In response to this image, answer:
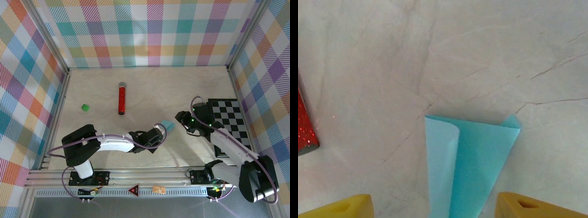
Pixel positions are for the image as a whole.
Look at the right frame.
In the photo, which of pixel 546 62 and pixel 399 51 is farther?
pixel 399 51

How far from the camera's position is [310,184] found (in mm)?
429

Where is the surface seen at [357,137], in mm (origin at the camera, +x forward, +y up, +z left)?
(306, -34, 104)

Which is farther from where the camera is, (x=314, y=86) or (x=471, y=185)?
(x=314, y=86)

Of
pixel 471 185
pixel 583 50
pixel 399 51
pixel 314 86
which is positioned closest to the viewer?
pixel 583 50

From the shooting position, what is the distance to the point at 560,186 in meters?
0.16

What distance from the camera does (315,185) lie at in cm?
41.6

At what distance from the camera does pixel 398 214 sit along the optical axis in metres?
0.27

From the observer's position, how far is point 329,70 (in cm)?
32.6

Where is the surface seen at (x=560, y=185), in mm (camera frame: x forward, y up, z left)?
(160, -47, -71)

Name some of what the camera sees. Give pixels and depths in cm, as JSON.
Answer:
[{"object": "folded paper", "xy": [475, 162], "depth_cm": 19.7}]

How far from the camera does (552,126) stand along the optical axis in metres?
0.16

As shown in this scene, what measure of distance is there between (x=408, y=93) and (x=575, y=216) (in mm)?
181

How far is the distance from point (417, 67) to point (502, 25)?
0.08 metres

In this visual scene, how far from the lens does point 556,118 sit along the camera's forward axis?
0.509 ft

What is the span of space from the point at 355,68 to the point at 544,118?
209 millimetres

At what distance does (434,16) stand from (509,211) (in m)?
0.16

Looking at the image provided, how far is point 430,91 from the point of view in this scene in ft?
0.71
